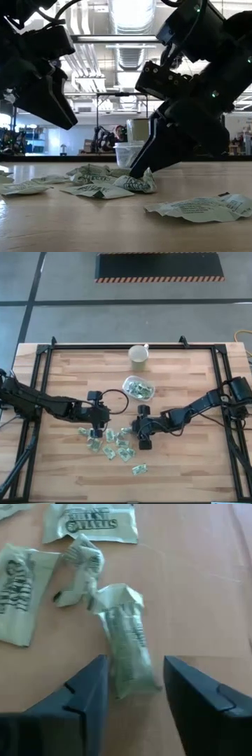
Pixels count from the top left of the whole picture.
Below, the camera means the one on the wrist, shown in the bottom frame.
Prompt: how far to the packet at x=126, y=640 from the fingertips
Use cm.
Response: 1.5

